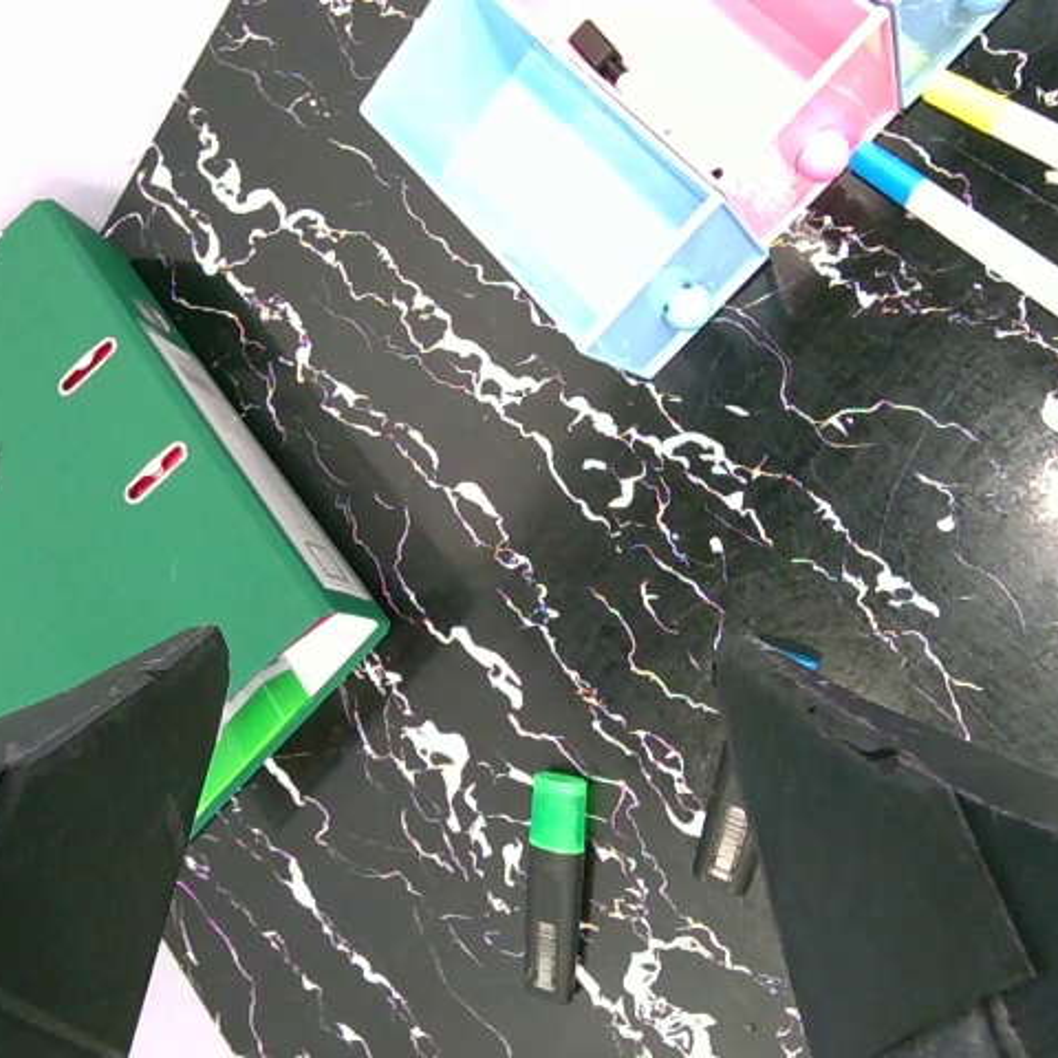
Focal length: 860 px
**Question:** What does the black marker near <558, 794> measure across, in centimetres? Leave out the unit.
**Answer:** 2.5

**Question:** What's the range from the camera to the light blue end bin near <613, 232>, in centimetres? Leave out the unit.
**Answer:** 40.0

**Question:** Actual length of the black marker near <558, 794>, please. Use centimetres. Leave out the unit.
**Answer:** 10.5

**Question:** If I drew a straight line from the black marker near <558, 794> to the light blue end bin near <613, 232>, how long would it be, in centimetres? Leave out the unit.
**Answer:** 26.2

